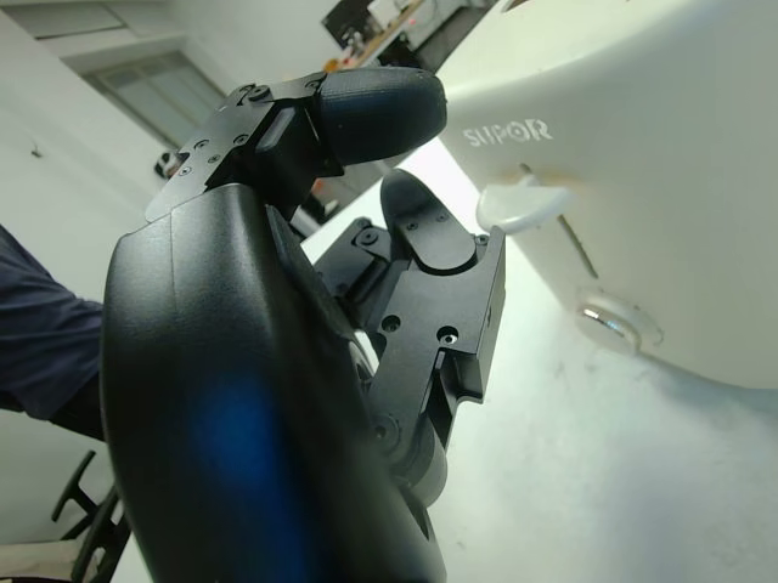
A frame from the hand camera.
**What length does the lever have?**
3 cm

**If I'm looking through this camera, how far away is the lever?**
12 cm

